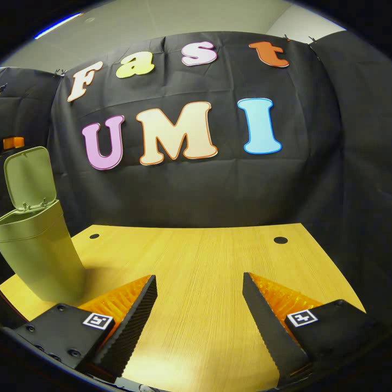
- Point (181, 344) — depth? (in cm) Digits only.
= 20.5
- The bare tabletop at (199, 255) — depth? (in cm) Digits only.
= 51.6
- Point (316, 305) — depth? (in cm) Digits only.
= 7.5
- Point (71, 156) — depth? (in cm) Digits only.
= 83.6
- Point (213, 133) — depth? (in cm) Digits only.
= 68.9
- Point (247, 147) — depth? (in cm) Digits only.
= 67.5
